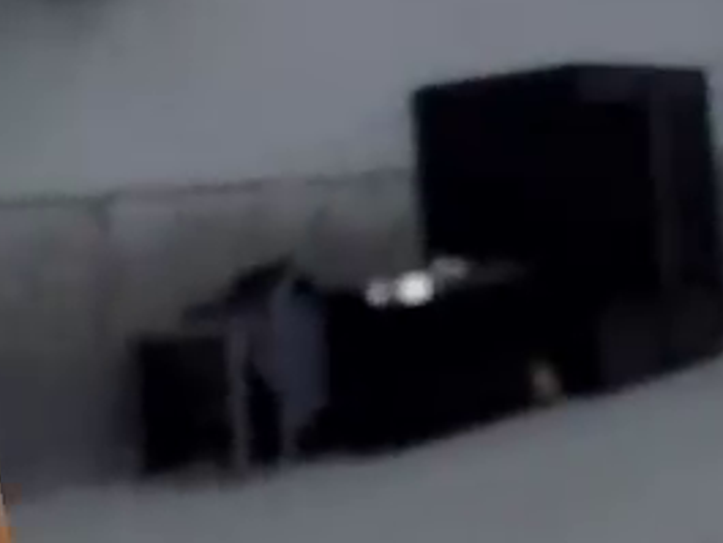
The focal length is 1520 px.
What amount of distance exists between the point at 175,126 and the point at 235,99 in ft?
1.161

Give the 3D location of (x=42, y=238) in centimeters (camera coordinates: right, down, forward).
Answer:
(-118.0, -11.7, 539.5)

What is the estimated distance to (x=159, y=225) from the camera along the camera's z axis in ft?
19.015

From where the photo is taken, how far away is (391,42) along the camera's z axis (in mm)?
6824

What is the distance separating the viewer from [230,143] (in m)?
6.110

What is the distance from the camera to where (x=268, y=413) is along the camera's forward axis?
20.303 feet

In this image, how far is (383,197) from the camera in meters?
6.683

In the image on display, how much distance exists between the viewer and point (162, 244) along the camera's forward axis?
580.6 cm

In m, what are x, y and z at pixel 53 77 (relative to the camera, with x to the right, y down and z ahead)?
(-1.171, -0.718, 5.484)

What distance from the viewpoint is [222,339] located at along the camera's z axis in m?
5.973

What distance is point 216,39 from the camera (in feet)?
19.953

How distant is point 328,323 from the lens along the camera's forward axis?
21.040 ft

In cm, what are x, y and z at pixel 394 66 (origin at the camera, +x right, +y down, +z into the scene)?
(14.4, -93.2, 683.6)
